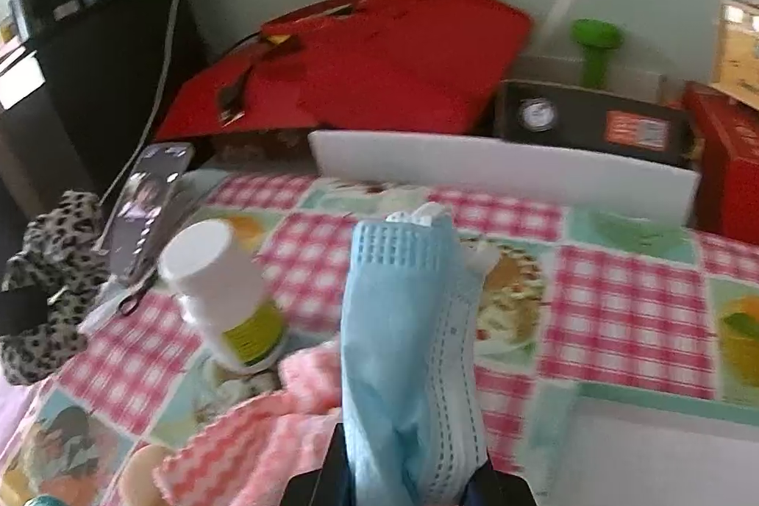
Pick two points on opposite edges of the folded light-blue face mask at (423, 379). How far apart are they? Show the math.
Physical size ≈ 3.3 cm
Opposite edges: (341, 381), (475, 378)
Size in pixels = √((475 − 341)² + (381 − 378)²) = 134 px
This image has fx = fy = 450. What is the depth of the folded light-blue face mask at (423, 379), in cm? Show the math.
Distance = focal length × physical size ÷ size in pixels = 450 × 3.3 ÷ 134 = 11.1 cm
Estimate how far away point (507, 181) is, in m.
0.42
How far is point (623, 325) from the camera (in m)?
0.29
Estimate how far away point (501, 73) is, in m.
0.41
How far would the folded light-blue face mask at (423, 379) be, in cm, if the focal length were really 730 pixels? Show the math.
Distance = focal length × physical size ÷ size in pixels = 730 × 3.3 ÷ 134 = 18.0 cm
